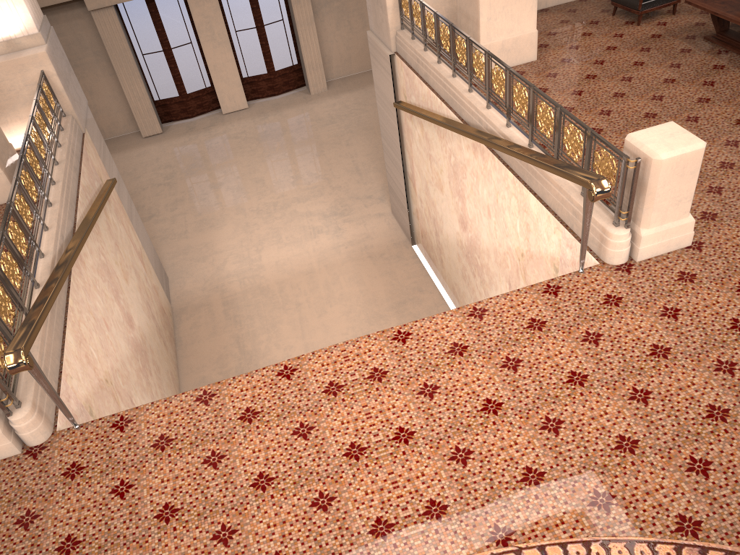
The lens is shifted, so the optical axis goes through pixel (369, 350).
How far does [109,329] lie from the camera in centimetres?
621

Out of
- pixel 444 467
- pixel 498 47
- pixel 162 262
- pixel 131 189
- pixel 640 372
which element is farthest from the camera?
pixel 131 189

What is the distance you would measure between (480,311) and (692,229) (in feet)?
5.40

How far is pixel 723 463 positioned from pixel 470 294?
4965mm

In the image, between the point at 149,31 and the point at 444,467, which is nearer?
the point at 444,467

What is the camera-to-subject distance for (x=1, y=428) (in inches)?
159

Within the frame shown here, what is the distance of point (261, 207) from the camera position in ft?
38.4

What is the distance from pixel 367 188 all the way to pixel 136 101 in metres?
6.14

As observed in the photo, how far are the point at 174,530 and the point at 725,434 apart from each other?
10.2 feet

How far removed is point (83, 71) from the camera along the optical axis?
45.4 ft

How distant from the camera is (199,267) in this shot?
10637 mm

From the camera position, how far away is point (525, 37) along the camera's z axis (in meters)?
7.14

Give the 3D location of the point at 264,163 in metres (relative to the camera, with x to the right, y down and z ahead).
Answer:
(-2.14, -3.79, 12.89)

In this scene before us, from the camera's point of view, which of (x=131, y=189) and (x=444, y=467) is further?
(x=131, y=189)

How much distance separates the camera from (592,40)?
753 centimetres

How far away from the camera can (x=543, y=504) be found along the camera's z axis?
336cm

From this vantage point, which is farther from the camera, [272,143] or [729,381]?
[272,143]

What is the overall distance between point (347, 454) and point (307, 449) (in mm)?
251

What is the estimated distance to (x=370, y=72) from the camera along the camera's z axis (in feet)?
50.6

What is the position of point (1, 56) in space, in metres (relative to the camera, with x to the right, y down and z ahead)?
(-4.14, -3.31, 7.17)

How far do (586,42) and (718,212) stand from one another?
3.66 metres

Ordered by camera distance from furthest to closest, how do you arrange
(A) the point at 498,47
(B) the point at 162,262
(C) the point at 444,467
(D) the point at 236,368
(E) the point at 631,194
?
(B) the point at 162,262
(D) the point at 236,368
(A) the point at 498,47
(E) the point at 631,194
(C) the point at 444,467

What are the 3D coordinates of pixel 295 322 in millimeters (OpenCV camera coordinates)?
(-1090, -407, 9279)
